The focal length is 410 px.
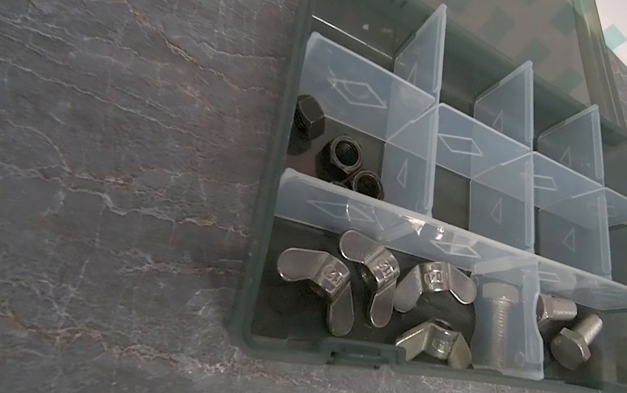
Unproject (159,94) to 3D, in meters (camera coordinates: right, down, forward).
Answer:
(-0.074, -0.047, 0.223)

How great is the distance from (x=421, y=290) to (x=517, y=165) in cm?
9.5

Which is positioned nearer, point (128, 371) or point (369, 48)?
point (128, 371)

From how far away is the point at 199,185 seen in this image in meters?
0.217

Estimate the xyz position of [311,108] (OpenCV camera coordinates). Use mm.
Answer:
(1, -45, 230)

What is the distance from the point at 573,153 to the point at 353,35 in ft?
0.603

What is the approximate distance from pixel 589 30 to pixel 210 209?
41.6 centimetres

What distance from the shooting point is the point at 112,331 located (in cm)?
18.6

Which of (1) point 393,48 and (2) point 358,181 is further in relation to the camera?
(1) point 393,48

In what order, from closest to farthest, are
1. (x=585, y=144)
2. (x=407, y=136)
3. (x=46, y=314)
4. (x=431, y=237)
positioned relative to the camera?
(x=46, y=314)
(x=431, y=237)
(x=407, y=136)
(x=585, y=144)

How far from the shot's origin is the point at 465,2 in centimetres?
33.8

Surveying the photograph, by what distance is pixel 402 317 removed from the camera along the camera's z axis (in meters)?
0.230

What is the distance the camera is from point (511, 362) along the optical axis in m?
0.205

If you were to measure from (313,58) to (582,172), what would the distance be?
0.213m

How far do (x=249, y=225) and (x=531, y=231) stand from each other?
0.516 feet

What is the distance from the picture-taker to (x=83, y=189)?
198mm

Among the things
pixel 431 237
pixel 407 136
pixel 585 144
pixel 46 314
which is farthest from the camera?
pixel 585 144

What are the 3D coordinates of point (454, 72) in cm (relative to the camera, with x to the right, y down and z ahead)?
(10.3, -8.3, 28.4)

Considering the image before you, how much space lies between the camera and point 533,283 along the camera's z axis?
0.205 meters

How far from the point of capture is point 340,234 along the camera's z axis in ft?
0.728

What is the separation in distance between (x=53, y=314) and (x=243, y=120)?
11.9cm

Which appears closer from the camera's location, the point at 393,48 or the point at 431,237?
the point at 431,237

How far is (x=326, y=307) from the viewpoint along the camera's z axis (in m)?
0.217
